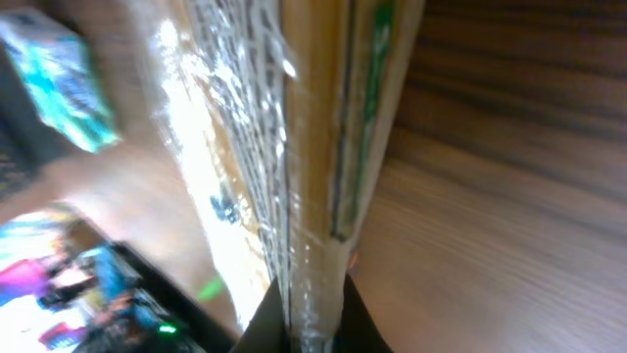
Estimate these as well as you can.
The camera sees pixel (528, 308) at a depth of 0.090 m.
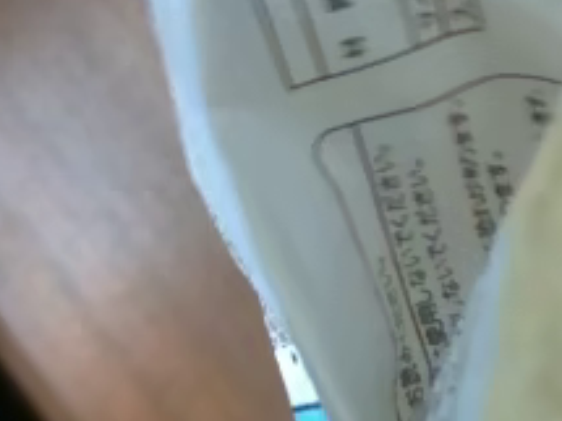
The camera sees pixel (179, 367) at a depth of 0.259 m.
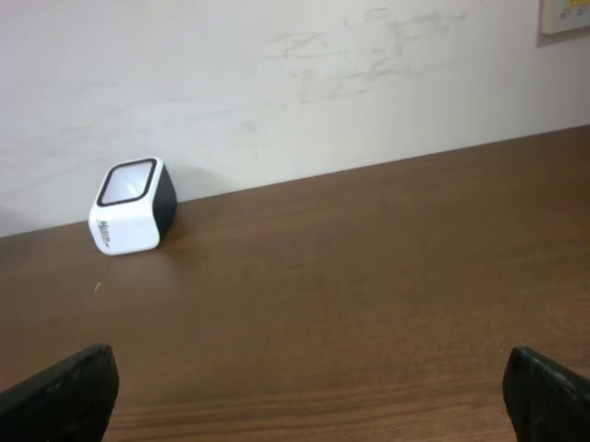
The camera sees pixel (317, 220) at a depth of 0.508 m.
